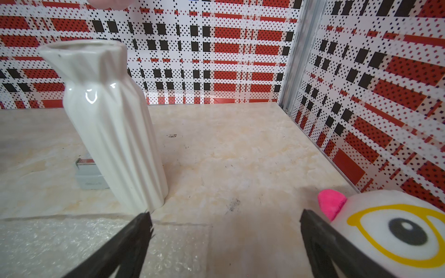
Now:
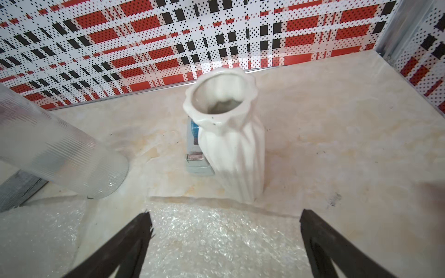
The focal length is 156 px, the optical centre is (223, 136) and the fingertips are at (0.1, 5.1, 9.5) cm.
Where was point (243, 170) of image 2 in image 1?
[112, 138]
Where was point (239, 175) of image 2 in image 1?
[108, 145]
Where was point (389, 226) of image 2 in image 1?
[275, 224]
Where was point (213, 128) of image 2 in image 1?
[62, 65]
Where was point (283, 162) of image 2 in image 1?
[194, 174]
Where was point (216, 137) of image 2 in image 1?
[75, 87]
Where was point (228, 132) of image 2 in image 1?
[87, 81]
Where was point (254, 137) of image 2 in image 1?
[121, 97]
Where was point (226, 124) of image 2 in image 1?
[75, 61]
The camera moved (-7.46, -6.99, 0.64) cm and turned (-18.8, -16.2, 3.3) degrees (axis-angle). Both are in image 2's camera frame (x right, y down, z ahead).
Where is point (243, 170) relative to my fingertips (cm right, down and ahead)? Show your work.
In image 1: (112, 138)
Lens distortion: small
Without the rotation = (112, 138) rotated by (18.8, 16.2, -3.3) degrees = (165, 93)
Shift in x = 165 - 243 = -78 px
Pixels from centre = 165 - 223 = -58 px
Depth = (focal length * move right - pixels from centre * move ahead) / shift = (156 * (-7.46) - (-58) * 0.64) / (-78) = (-1163.76 - (-37.12)) / (-78) = -1126.64 / (-78) = 14.4 cm
Right of the camera ≈ 1.8 cm
Down from the camera ≈ 2.9 cm
Offset = (right, down, depth) - fingertips = (1.8, 2.9, 14.4) - (0.1, 5.1, 9.5) = (1.7, -2.2, 4.9) cm
If I closed now, would that point be between the fingertips? no
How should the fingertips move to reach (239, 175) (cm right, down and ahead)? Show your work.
In image 1: (108, 145)
Lens distortion: small
Without the rotation = (108, 145) rotated by (18.8, 16.2, -3.3) degrees = (163, 100)
Shift in x = 163 - 239 = -76 px
Pixels from centre = 163 - 223 = -60 px
Depth = (focal length * move right - pixels from centre * move ahead) / shift = (156 * (-7.46) - (-60) * 0.64) / (-76) = (-1163.76 - (-38.4)) / (-76) = -1125.36 / (-76) = 14.8 cm
Right of the camera ≈ 1.5 cm
Down from the camera ≈ 3.3 cm
Offset = (right, down, depth) - fingertips = (1.5, 3.3, 14.8) - (0.1, 5.1, 9.5) = (1.4, -1.8, 5.3) cm
If I closed now, would that point be between the fingertips? no
